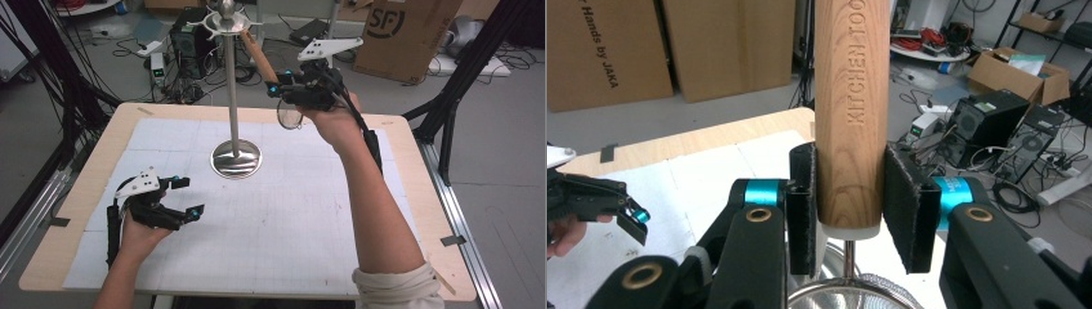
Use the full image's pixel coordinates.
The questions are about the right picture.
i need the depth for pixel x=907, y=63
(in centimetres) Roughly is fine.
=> About 270 cm from the camera.
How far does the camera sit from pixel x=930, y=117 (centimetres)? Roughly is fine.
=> I'd say 172 cm.
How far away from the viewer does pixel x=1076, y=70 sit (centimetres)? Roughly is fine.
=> I'd say 228 cm.
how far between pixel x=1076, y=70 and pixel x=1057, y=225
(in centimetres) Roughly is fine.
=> Approximately 159 cm.
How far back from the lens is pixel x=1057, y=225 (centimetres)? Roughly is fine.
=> I'd say 136 cm.
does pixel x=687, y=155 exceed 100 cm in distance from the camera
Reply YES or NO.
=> NO
